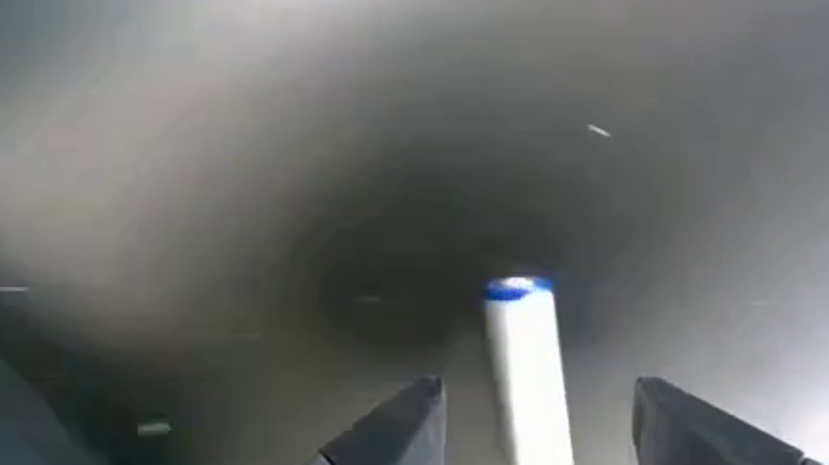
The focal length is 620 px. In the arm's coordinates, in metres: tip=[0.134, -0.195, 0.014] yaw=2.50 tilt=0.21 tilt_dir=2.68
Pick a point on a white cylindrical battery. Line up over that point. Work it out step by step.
White cylindrical battery: pixel (519, 301)
Where the gripper would land: (517, 365)
Error right in the picture ≈ 0.000 m
Error up in the picture ≈ 0.014 m
Picture right, in the arm's axes = (cos(yaw), sin(yaw)) = (cos(2.50), sin(2.50)) = (-0.801, 0.598)
Picture up, in the arm's axes = (-sin(yaw), cos(yaw)) = (-0.598, -0.801)
Move = error right × picture right + error up × picture up = 0.000 × (-0.801, 0.598) + 0.014 × (-0.598, -0.801) = (-0.008, -0.011) m
Goal = tip + move = (0.134, -0.195) + (-0.008, -0.011) = (0.126, -0.206) m
Length of the move = √((-0.008)² + (-0.011)²) = 0.014 m
Already lined up (within 0.02 m)? 0.014 < 0.02, so yes
